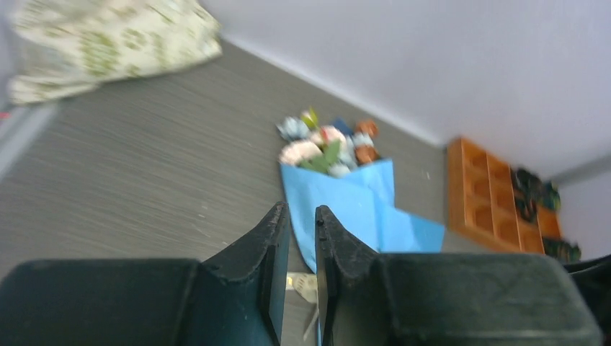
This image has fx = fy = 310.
estimated 3D distance, the spot at pixel x=263, y=18 to the spot at pixel x=136, y=192: 0.42 m.
nearer the camera, the spot at pixel x=263, y=18 or the spot at pixel x=136, y=192: The spot at pixel x=136, y=192.
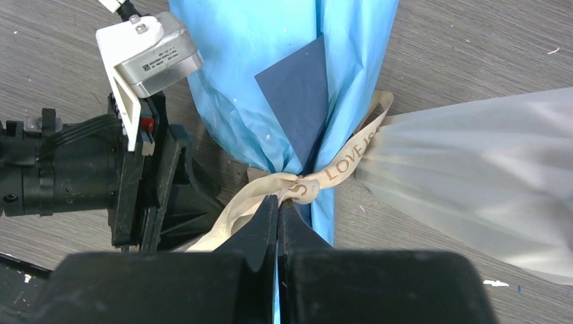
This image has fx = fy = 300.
estimated 3D distance, the spot at pixel x=252, y=228 to the spot at pixel x=171, y=221: 0.14 m.
nearer the camera, the spot at pixel x=171, y=221 or the spot at pixel x=252, y=228: The spot at pixel x=252, y=228.
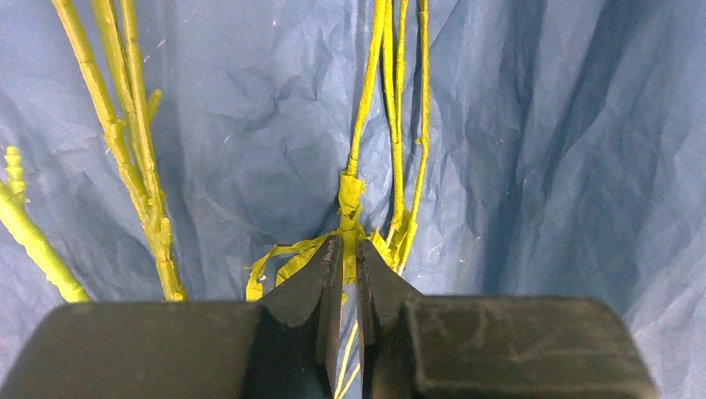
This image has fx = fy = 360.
estimated 3D distance, the spot at pixel x=490, y=169 to the spot at pixel x=236, y=182: 0.11 m.
nearer the camera, the spot at pixel x=23, y=217 or the spot at pixel x=488, y=271: The spot at pixel x=23, y=217.
